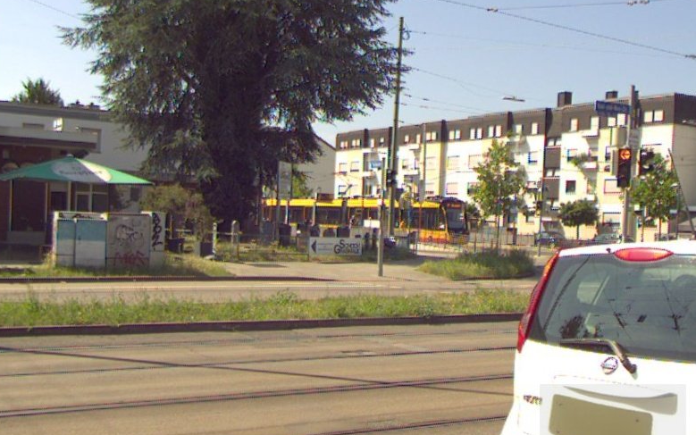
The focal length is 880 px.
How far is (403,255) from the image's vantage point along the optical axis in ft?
107

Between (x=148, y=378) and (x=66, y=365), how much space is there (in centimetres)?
91

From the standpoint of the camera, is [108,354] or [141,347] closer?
[108,354]

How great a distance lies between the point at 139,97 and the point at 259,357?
2935 centimetres

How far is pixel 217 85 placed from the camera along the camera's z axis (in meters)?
39.3

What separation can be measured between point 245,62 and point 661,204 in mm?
37709

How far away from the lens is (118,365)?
825cm

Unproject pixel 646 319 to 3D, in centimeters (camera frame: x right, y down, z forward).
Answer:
(138, 46, 419)

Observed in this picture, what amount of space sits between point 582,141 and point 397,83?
4597cm

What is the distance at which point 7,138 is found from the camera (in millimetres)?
29646

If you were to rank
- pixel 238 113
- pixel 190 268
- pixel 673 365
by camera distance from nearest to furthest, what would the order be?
pixel 673 365 < pixel 190 268 < pixel 238 113

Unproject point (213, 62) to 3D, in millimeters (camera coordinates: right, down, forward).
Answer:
(-5567, -6083, 35934)

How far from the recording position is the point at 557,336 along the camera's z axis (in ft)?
13.1

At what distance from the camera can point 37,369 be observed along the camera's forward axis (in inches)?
314

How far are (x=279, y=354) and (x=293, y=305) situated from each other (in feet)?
10.0

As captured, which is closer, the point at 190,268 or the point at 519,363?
the point at 519,363

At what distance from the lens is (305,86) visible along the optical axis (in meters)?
35.5

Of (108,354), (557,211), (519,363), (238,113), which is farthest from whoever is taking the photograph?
(557,211)

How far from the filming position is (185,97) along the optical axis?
121 feet

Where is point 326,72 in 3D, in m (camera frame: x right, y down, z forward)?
(-0.91, -5.49, 35.00)

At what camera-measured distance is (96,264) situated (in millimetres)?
21728

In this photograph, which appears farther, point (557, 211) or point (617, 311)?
point (557, 211)

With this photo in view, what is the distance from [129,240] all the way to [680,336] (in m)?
20.4
